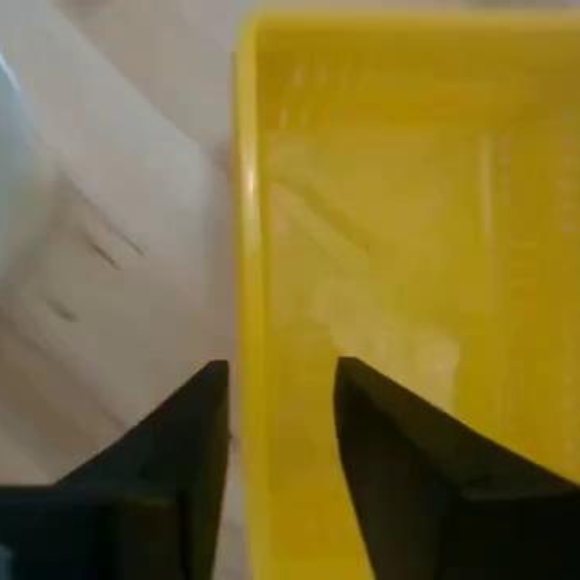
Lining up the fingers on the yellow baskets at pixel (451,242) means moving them 77 millimeters right and 3 millimeters up.
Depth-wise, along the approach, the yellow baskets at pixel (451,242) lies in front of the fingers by 101 millimeters.
